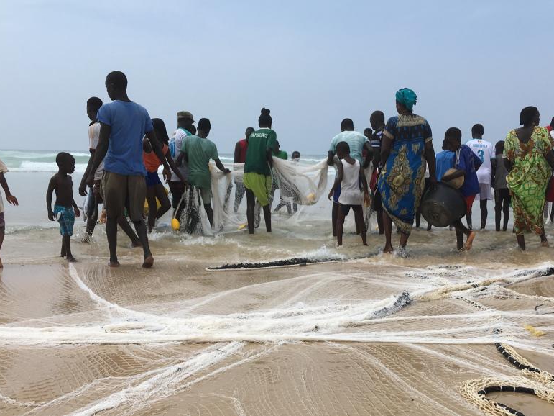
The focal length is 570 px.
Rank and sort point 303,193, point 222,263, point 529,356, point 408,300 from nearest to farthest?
point 529,356 → point 408,300 → point 222,263 → point 303,193

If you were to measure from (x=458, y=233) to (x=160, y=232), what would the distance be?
4.37 m

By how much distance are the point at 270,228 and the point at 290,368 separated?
6158 mm

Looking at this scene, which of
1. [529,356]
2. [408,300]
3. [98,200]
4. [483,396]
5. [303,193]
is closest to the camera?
[483,396]

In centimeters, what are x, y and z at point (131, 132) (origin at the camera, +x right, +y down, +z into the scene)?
(-148, -77, 591)

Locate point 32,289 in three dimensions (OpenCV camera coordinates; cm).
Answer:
(-206, 69, 495)

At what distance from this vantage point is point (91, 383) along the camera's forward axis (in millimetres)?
2769

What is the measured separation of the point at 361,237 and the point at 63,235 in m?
3.92

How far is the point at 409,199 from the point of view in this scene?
21.7 ft

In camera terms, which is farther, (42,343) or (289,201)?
(289,201)

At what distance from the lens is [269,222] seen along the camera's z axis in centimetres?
905

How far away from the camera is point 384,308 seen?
154 inches

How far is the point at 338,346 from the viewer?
3194 millimetres

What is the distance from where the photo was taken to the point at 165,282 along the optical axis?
17.3 ft

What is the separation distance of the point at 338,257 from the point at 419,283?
68.2 inches

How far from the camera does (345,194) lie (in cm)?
762

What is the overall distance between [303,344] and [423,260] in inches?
142

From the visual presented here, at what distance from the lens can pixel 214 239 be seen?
27.0 feet

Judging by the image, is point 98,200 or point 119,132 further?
point 98,200

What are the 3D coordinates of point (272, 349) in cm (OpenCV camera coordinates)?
(-2, 78, 318)

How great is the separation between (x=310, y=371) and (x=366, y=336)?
23.5 inches

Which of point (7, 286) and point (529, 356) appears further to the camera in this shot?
point (7, 286)

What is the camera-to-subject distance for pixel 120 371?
2.92 m
